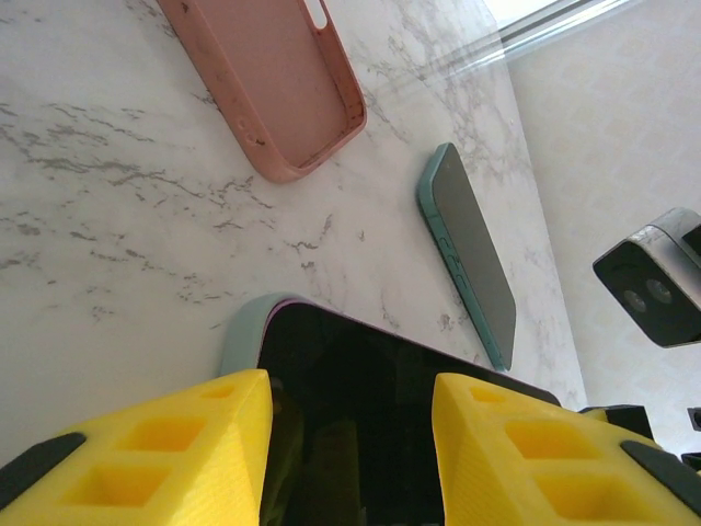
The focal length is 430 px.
[request] From the wrist camera's view, if the gripper slides right, is it moving away from or toward the phone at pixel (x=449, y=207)?
[reply] Toward
[request] Turned upside down, would this picture show the phone on the gripper's right?
[reply] No
